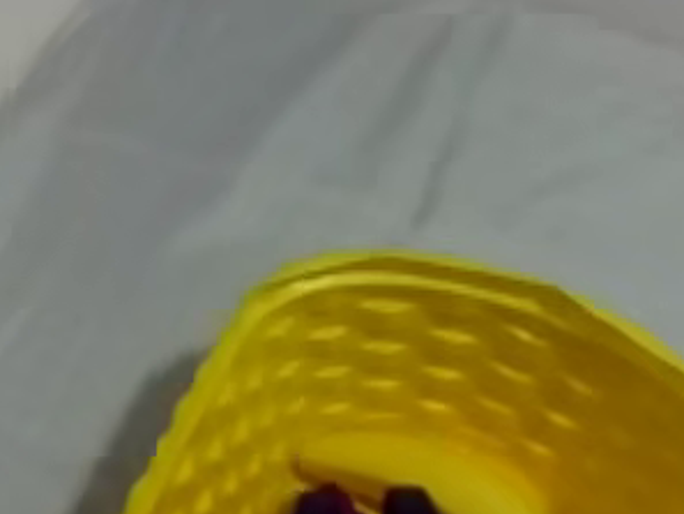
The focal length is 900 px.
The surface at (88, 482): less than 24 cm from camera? No
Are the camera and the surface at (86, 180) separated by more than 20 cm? Yes
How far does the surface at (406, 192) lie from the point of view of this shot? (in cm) 48.5
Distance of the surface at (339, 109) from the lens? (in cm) 52.2
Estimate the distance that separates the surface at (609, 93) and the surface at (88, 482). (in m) 0.382
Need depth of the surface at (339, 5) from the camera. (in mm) 581
